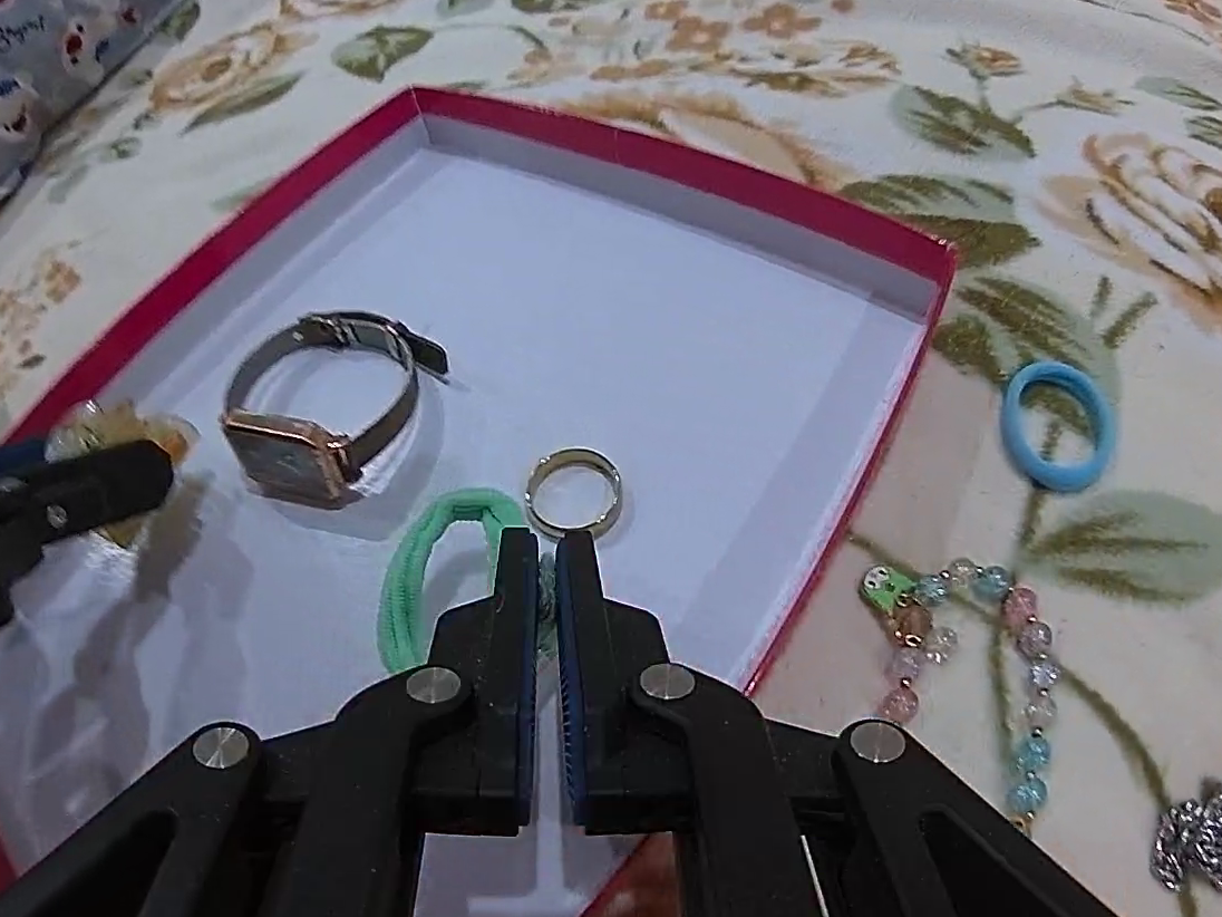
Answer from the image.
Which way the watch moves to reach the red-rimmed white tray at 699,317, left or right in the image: right.
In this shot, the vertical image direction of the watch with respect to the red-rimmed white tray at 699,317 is down.
